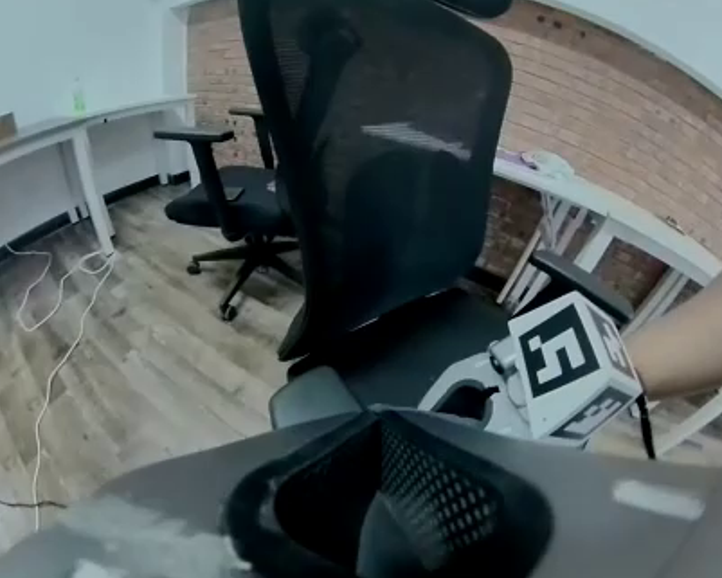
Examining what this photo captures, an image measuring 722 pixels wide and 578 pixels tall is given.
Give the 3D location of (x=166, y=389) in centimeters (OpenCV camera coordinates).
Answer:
(-66.6, 35.0, 80.1)

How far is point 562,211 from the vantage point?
101.1 centimetres

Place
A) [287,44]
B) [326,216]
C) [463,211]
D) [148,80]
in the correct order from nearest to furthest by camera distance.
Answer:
1. [287,44]
2. [326,216]
3. [463,211]
4. [148,80]

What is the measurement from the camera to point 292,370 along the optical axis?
46.1 centimetres

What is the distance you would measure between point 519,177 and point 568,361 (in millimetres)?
726

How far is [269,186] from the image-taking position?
1059mm

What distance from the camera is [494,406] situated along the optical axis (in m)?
0.203

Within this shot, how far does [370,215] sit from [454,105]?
234 mm

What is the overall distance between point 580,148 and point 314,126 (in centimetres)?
131.8

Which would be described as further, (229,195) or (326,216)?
(229,195)

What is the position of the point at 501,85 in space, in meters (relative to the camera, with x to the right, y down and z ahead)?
(0.266, -0.389, 0.405)

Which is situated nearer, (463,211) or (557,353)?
(557,353)

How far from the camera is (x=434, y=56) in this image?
0.303 metres

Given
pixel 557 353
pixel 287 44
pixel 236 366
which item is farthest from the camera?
pixel 236 366

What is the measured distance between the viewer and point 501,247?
4.472 feet

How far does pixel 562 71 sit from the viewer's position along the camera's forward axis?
787 millimetres

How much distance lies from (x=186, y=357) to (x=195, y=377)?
9.9cm

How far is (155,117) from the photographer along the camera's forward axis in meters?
1.634

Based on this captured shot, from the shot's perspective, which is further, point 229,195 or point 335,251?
point 229,195

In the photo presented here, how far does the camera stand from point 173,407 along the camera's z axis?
0.763m

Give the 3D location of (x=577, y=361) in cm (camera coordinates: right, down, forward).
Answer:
(12.8, 4.4, 13.4)

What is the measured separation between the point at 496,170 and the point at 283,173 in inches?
26.16

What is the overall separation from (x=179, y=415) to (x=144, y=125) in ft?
7.074
